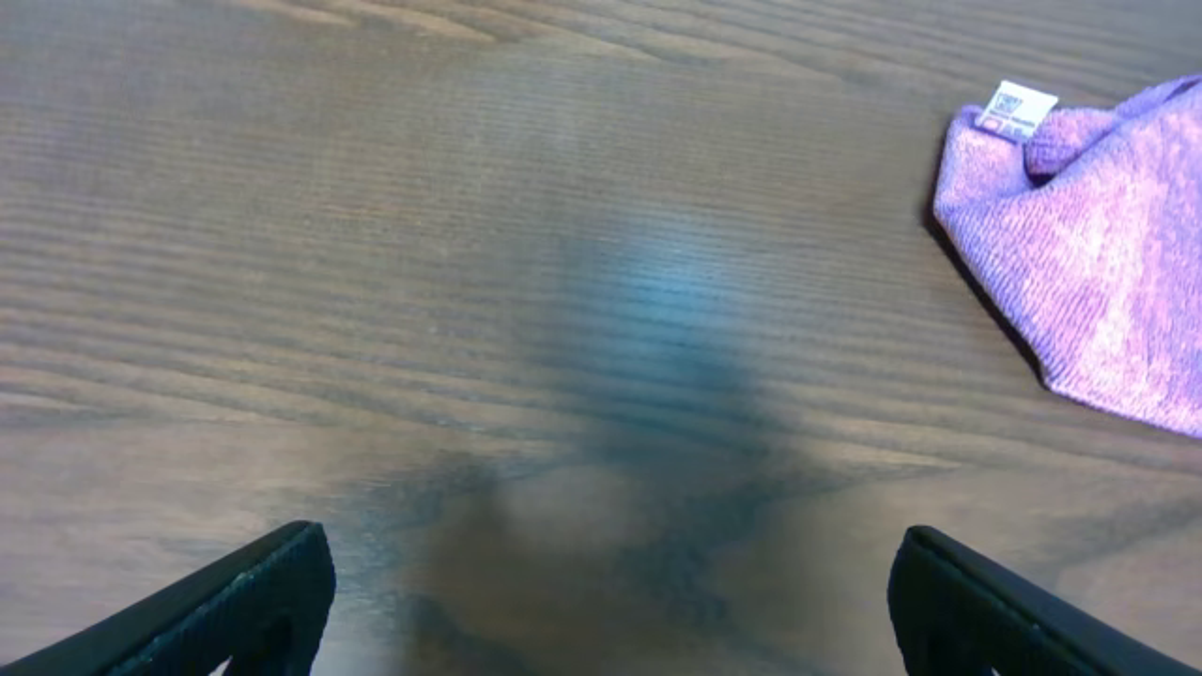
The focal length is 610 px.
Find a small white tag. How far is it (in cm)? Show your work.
Location: (1020, 106)
Opposite edges: (990, 103), (1041, 121)
Size in pixels = sqrt((1041 - 990)^2 + (121 - 103)^2) = 54 px
Actual size ≈ 2.2 cm
Depth = focal length * actual size / size in pixels = 610 * 2.2 / 54 = 24.9 cm
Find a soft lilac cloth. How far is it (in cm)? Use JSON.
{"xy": [1065, 209], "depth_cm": 22.6}
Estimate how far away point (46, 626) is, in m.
0.152
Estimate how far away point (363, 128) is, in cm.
23.8
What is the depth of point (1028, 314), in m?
0.221
